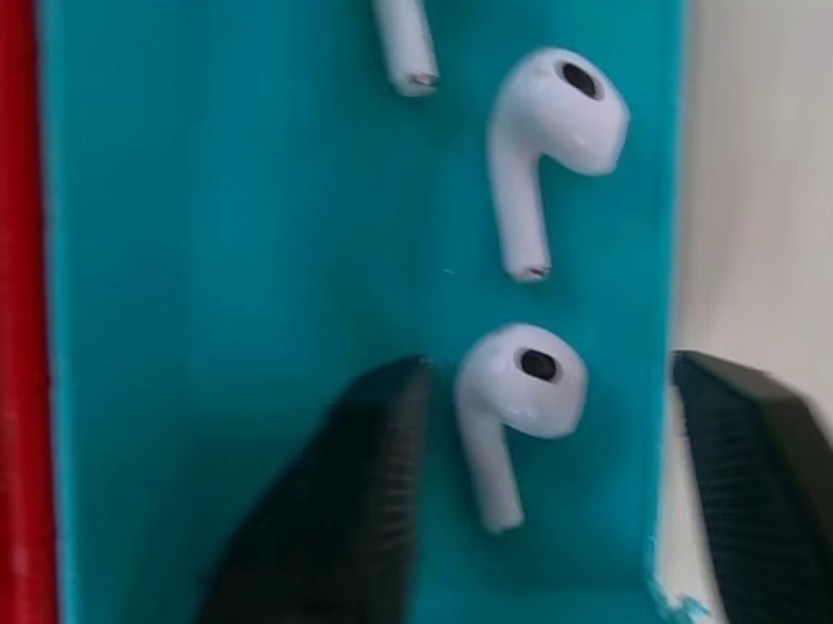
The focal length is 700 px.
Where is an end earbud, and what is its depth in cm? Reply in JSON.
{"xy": [512, 391], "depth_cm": 10.4}
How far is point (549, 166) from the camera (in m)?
0.11
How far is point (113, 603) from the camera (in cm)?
7.6
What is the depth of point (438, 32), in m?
0.11
